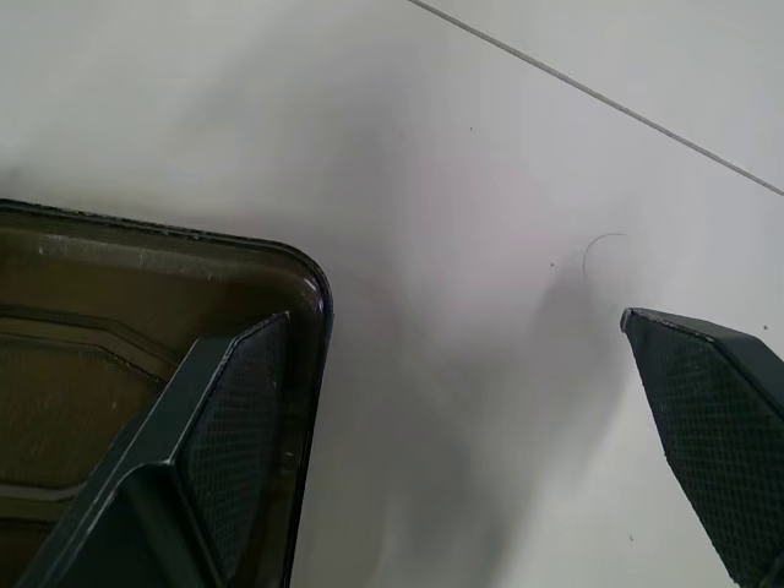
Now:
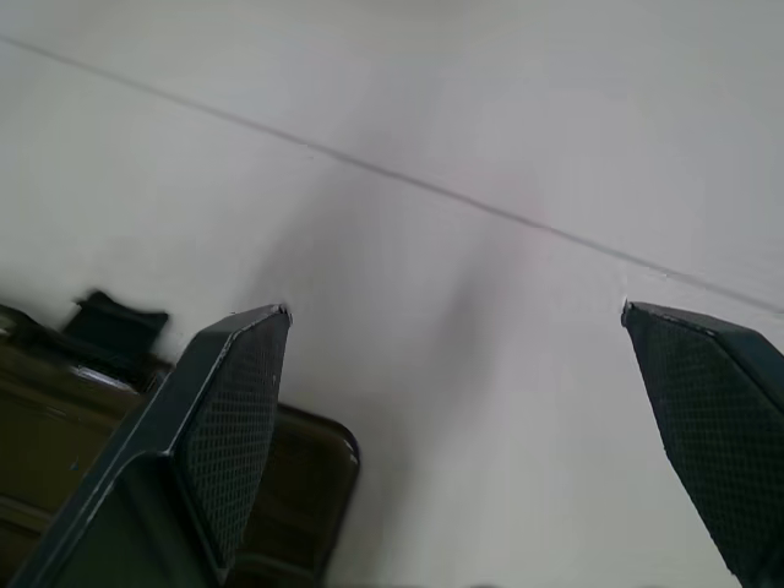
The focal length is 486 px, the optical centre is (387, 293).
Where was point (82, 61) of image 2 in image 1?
out of view
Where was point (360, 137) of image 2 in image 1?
out of view
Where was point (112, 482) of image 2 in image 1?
on the gripper
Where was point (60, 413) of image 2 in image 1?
out of view
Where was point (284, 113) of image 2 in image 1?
out of view
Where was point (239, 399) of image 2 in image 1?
on the gripper
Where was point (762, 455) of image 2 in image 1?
on the gripper
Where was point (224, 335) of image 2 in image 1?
on the gripper
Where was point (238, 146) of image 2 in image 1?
out of view
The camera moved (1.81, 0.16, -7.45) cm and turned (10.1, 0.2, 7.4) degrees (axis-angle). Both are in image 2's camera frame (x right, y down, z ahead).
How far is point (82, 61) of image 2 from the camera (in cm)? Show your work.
Match in image 1: out of view, so can't triangulate
Depth by eye ≈ 22.7 cm
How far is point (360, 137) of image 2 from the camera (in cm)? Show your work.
Match in image 1: out of view, so can't triangulate
Depth by eye ≈ 22.1 cm
